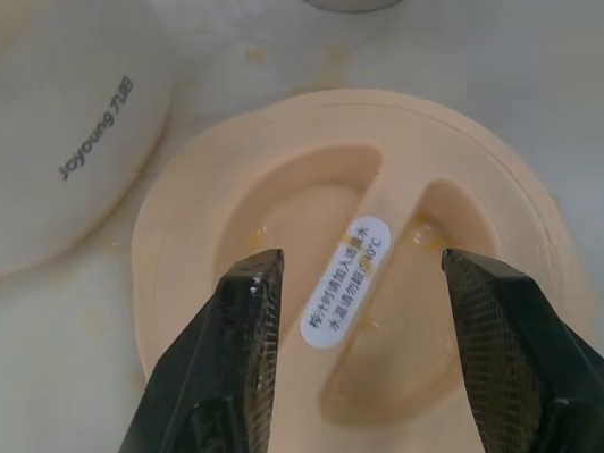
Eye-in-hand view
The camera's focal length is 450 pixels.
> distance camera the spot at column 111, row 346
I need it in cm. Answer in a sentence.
Looking through the camera, the spot at column 111, row 346 is about 14.2 cm away.
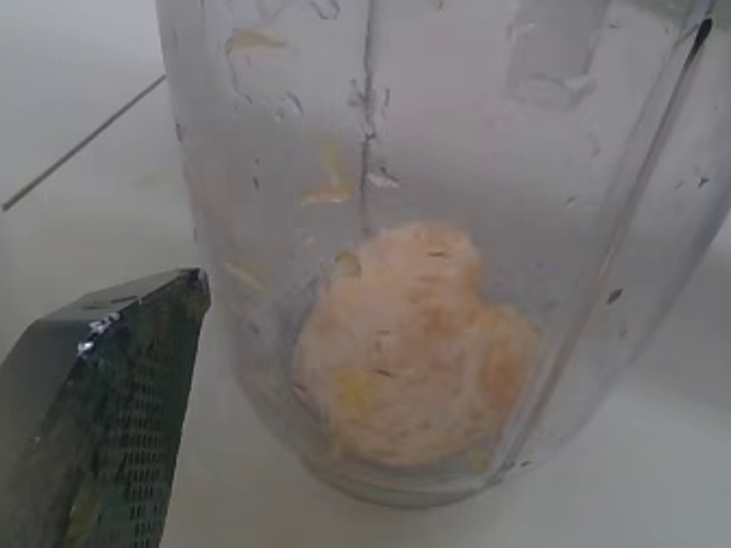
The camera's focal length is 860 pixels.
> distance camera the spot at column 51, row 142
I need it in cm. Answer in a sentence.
Looking through the camera, the spot at column 51, row 142 is about 30.9 cm away.
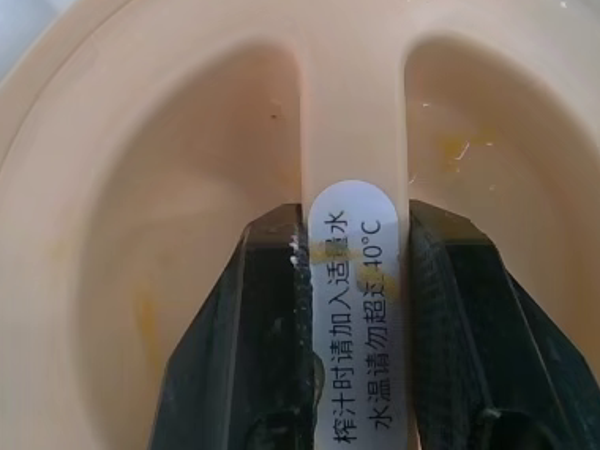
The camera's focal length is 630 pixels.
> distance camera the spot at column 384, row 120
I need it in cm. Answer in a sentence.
Looking through the camera, the spot at column 384, row 120 is about 9.3 cm away.
